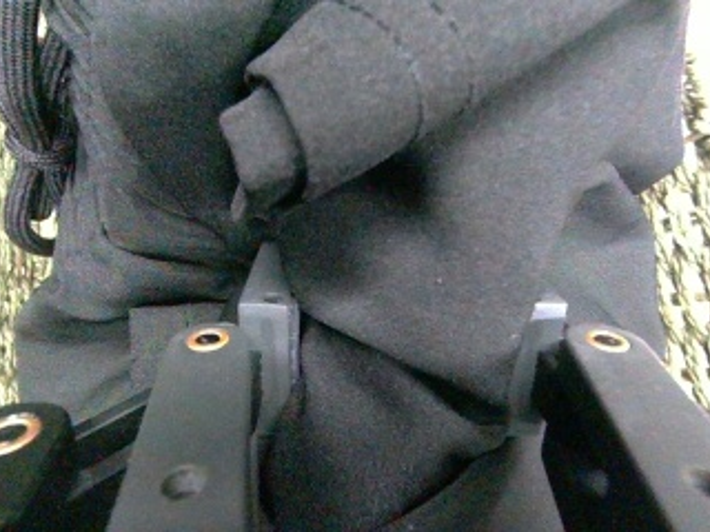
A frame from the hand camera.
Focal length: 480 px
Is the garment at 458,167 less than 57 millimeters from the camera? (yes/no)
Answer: No
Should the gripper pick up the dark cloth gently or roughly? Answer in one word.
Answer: Gently
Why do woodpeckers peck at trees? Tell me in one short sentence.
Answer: They peck to find insects, make nest holes and communicate.
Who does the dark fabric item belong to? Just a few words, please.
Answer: Can't tell from the photo
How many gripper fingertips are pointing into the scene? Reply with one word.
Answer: Two
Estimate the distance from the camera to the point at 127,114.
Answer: Approximately 75 millimeters
